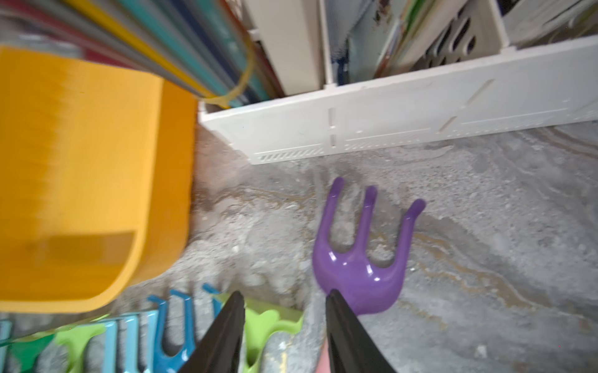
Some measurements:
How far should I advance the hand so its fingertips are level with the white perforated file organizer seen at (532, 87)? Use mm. Looks like 63 mm.
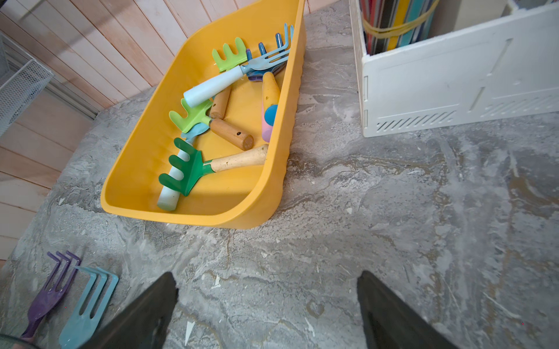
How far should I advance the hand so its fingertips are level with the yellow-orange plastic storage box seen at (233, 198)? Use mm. Looks like 148 mm.
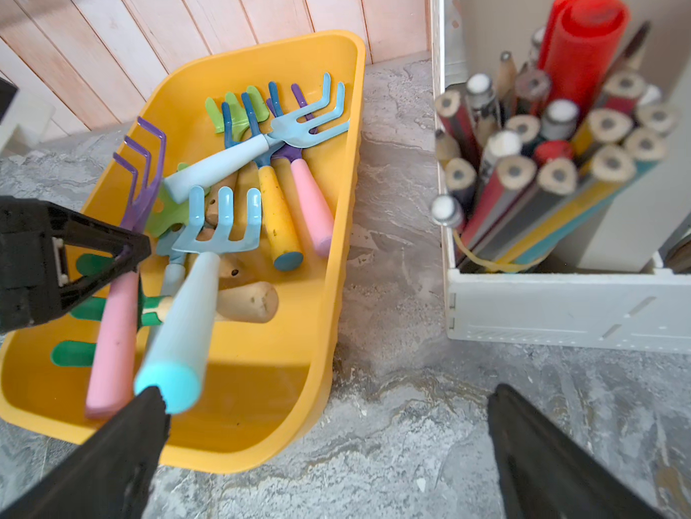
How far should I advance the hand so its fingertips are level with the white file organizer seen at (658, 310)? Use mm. Looks like 60 mm.
